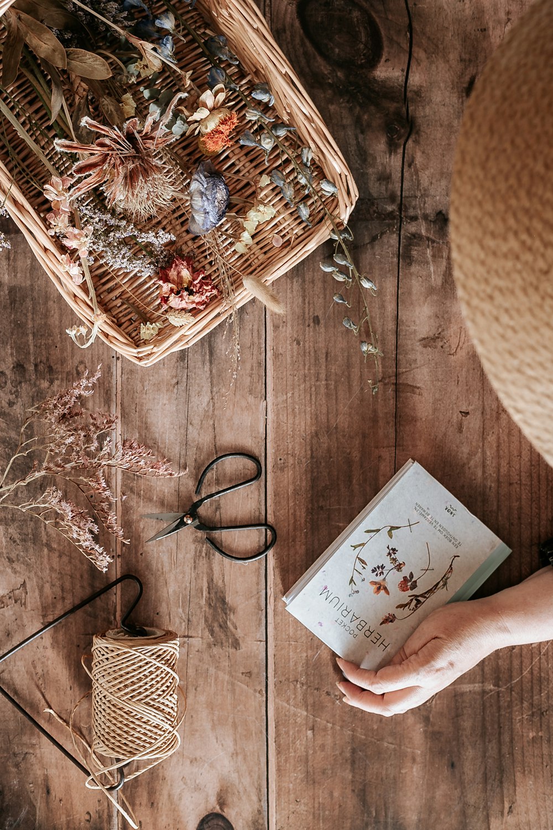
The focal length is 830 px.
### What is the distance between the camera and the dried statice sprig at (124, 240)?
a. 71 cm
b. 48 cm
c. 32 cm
a

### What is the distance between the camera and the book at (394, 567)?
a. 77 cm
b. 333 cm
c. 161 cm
a

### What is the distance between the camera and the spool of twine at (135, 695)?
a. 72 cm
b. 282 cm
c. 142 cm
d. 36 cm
a

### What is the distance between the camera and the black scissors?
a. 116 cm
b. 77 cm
b

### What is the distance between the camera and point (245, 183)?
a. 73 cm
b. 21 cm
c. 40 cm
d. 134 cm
a

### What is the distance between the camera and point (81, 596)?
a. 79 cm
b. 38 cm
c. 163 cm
a

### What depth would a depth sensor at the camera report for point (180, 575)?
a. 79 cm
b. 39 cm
a

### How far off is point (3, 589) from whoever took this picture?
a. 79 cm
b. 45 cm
a

